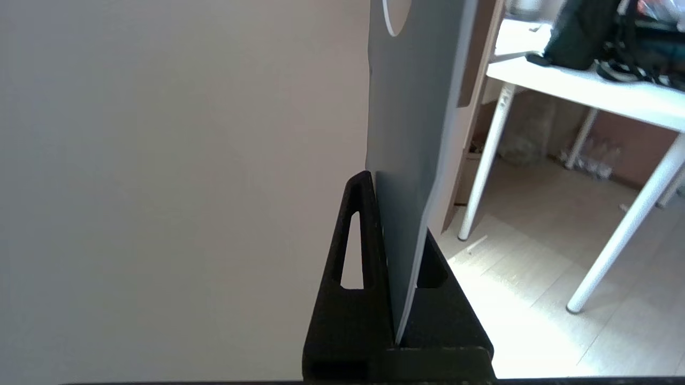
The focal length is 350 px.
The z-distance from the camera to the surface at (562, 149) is 1.9 m.
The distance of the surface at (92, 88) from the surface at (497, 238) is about 1.5 m.
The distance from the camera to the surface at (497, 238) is 1.5 m.
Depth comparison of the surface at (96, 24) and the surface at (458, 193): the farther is the surface at (458, 193).
